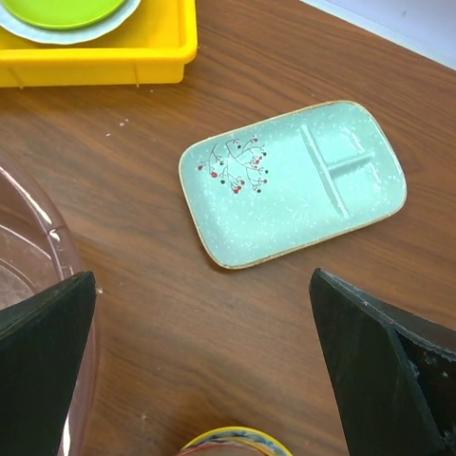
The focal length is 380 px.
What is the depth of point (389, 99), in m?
0.429
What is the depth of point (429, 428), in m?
0.071
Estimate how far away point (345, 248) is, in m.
0.383
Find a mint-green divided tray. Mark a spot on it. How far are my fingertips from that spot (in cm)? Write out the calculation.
Where the fingertips would meet: at (201, 278), depth ≈ 14.9 cm
Mint-green divided tray: at (293, 180), depth ≈ 38.7 cm
Ahead = object depth − fingertip depth = 38.7 − 14.9 = 23.8 cm
Right of the fingertips ≈ 9.2 cm
Down from the fingertips ≈ -7.4 cm
Distance = √(ahead² + right² + down²) = √(23.8² + 9.2² + (-7.4)²) = 26.6 cm
